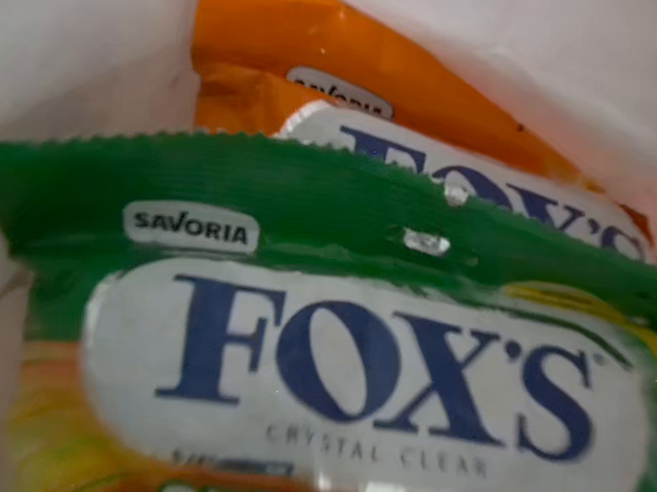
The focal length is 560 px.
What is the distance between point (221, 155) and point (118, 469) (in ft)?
0.16

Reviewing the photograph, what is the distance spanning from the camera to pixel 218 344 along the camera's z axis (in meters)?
0.10

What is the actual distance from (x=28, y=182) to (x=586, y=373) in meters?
0.10

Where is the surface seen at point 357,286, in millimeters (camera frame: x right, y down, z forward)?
(6, 7, 100)

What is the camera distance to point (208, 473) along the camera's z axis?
0.299 ft

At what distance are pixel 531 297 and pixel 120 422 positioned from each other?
7.3 centimetres

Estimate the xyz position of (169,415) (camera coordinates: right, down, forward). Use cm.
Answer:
(-2.4, 2.5, 9.3)

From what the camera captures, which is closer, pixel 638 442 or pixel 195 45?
pixel 638 442

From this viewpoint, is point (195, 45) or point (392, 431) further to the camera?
point (195, 45)

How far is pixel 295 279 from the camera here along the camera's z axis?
0.10 m

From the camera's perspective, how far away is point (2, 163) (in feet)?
0.28

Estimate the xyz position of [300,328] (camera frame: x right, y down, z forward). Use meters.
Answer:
(-0.004, 0.013, 0.096)

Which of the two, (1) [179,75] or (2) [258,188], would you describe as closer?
(2) [258,188]

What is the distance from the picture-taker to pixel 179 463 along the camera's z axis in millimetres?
92

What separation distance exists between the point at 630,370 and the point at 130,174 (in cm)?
9.3

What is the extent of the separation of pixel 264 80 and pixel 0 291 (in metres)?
0.06

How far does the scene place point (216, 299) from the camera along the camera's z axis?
0.323 ft

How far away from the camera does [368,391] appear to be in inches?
3.66

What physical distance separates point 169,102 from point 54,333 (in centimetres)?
4.7

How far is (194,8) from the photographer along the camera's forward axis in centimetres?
11.0

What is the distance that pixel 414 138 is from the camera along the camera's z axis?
118 mm
